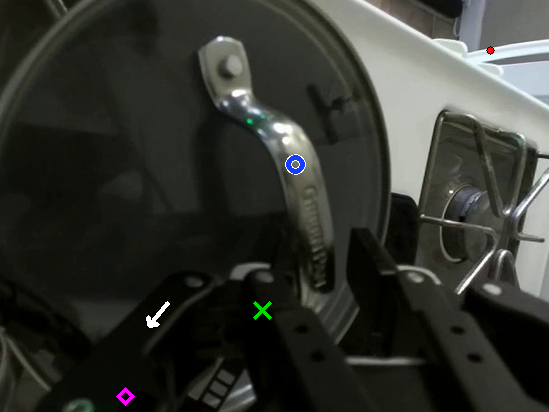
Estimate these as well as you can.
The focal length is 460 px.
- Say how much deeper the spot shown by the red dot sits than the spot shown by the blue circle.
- It's 63.7 cm deeper.
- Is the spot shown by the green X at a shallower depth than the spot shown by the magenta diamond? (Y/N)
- N
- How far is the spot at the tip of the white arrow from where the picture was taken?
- Its depth is about 10.2 cm.
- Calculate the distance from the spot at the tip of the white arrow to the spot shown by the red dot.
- My estimate is 83.9 cm.
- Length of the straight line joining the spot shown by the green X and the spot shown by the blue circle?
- Roughly 6.3 cm.
